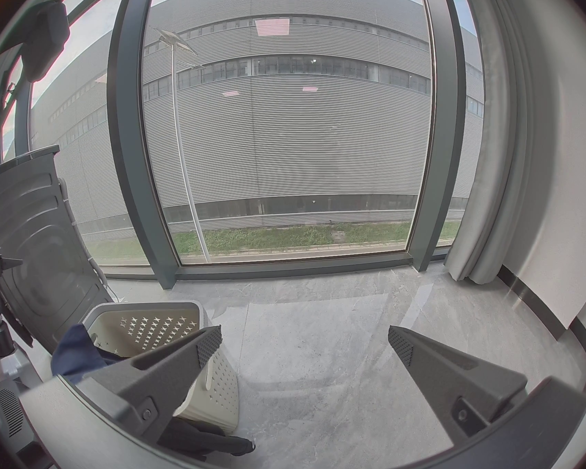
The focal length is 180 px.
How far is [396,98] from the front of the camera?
2.084 ft

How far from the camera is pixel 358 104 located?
25.86 inches

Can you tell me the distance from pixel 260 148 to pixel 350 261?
0.744 metres

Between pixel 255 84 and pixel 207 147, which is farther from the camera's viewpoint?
pixel 207 147

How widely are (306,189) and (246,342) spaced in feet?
2.322

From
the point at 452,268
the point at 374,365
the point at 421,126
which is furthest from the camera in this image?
the point at 452,268

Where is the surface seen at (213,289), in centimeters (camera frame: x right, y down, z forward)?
(-42.0, 28.8, 88.0)

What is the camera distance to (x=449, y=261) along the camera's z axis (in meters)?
0.820

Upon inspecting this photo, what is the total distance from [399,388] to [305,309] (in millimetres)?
486

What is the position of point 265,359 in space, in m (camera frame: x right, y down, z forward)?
(-0.100, 0.443, 0.551)

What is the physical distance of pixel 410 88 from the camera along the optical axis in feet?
1.993

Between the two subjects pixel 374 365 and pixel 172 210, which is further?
pixel 172 210

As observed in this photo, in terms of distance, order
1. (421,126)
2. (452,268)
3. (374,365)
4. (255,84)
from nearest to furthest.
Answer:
1. (374,365)
2. (255,84)
3. (421,126)
4. (452,268)

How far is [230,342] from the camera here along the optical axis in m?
0.610

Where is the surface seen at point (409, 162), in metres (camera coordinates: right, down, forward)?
(0.596, -0.379, 0.782)

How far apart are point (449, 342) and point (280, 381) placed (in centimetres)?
67.8

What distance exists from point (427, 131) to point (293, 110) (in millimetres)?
692

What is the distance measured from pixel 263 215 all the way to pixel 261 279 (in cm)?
33.8

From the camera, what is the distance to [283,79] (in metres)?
0.600

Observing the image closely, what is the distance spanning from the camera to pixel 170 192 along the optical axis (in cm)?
78.8

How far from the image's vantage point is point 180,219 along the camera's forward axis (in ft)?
2.807

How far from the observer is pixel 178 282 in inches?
36.24
